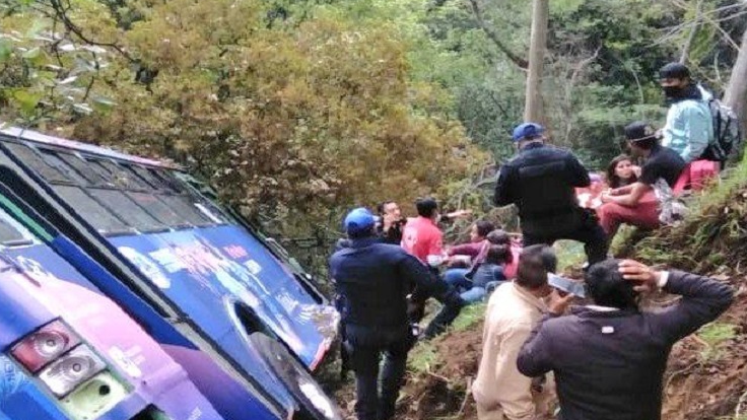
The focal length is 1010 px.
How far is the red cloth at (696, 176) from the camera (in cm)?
715.2
